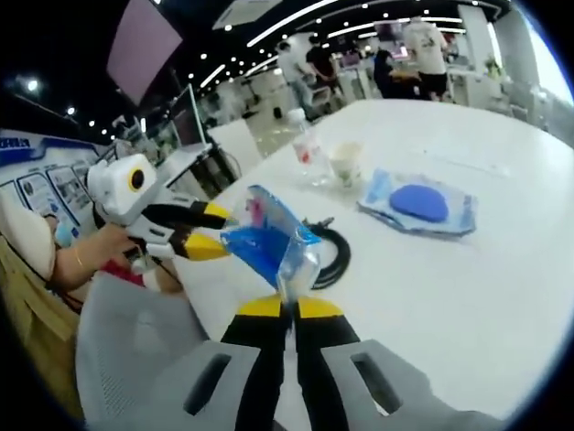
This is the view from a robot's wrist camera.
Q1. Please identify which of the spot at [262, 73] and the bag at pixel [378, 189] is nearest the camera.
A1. the bag at pixel [378, 189]

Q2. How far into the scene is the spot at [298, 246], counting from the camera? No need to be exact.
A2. 99 mm

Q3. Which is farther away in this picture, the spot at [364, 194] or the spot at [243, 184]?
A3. the spot at [243, 184]

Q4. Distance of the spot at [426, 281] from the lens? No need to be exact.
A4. 193 mm

